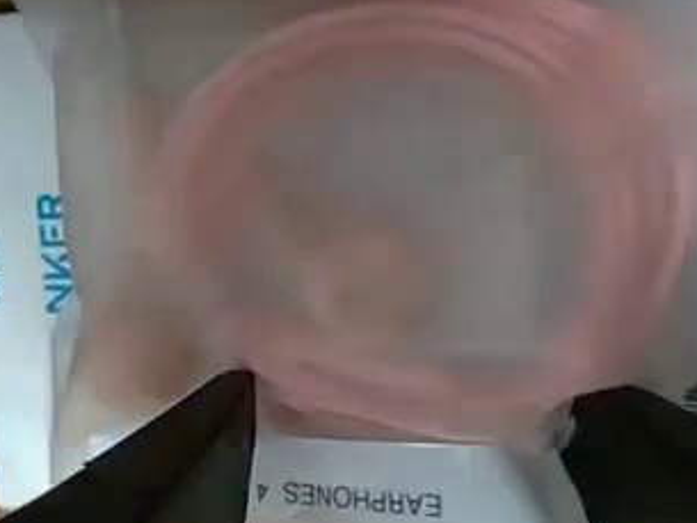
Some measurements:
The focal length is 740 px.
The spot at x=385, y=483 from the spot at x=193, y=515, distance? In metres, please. 0.044 m
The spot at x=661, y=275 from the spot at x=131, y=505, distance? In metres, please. 0.075 m
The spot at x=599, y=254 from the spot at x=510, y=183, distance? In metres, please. 0.016 m
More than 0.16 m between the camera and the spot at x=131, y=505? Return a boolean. false
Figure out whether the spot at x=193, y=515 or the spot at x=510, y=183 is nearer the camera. the spot at x=193, y=515
